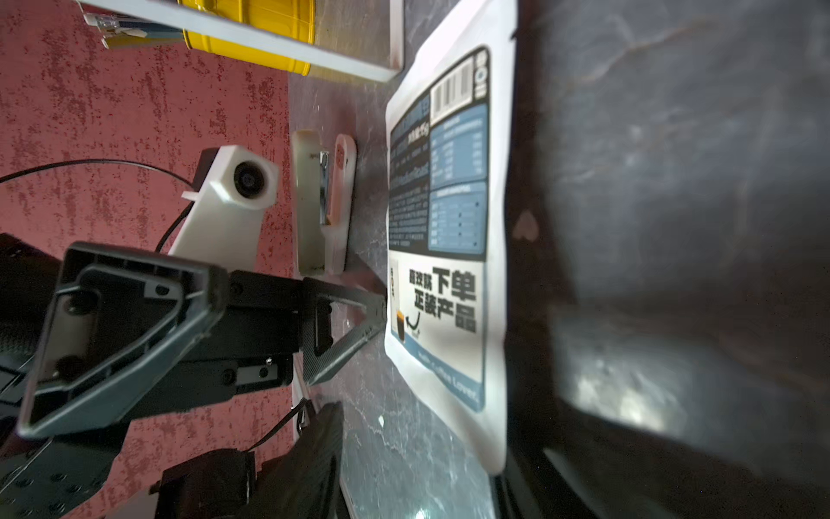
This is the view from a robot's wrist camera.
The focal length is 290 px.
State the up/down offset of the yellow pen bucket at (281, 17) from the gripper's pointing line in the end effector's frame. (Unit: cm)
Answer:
Up 15.6 cm.
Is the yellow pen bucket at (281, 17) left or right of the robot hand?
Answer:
Left.
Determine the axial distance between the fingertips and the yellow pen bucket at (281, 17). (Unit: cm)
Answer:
29.4 cm.
